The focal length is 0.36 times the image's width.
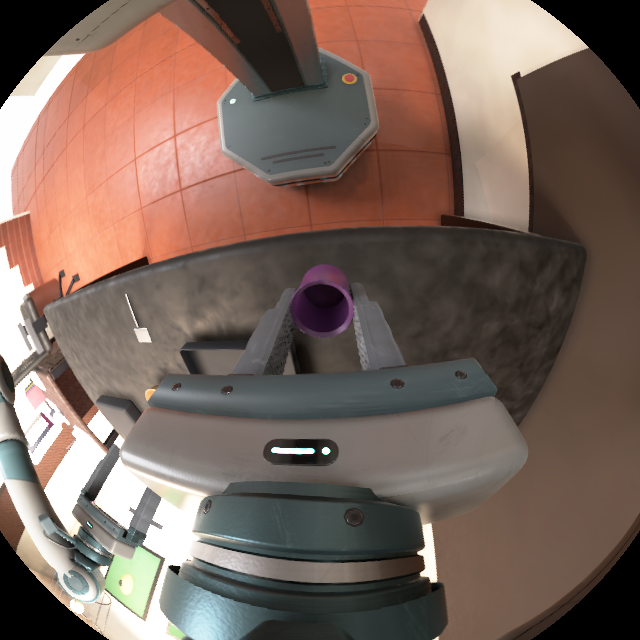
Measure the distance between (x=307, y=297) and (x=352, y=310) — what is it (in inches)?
2.43

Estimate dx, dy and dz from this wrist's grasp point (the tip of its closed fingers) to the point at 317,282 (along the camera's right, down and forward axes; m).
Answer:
(-0.005, -0.006, -0.047)

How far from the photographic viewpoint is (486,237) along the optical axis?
26.2 cm

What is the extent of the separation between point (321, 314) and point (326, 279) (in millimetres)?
49

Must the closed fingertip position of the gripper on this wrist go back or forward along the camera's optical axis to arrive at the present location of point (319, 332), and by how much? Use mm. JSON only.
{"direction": "back", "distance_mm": 26}

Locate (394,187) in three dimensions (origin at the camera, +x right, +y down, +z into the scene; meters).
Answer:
(0.320, -0.568, 0.843)

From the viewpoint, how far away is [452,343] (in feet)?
1.141

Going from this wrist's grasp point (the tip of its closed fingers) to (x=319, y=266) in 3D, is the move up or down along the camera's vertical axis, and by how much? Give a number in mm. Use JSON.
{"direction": "up", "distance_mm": 27}

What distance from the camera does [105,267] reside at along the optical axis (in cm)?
113.2

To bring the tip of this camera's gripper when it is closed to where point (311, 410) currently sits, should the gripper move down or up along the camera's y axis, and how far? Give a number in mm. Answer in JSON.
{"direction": "down", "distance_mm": 47}

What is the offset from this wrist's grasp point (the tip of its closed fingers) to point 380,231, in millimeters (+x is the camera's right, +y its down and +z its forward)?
(77, -98, 78)

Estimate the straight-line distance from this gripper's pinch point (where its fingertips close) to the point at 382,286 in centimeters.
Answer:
13.9

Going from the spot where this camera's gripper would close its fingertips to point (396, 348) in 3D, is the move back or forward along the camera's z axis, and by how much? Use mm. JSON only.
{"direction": "back", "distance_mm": 101}

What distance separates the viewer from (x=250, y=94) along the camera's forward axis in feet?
1.618

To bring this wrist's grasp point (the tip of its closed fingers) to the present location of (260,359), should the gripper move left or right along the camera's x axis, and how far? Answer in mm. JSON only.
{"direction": "left", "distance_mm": 33}

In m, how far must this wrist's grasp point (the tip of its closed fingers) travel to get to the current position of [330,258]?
0.115

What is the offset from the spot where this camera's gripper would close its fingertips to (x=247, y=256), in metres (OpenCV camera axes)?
(-0.107, -0.071, 0.103)

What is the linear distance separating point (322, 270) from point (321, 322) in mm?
44

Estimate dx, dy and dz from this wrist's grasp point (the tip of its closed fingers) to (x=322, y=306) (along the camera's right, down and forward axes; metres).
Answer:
(-0.001, 0.007, 0.013)

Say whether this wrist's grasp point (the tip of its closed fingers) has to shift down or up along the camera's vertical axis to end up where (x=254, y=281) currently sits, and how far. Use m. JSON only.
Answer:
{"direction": "up", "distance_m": 0.037}
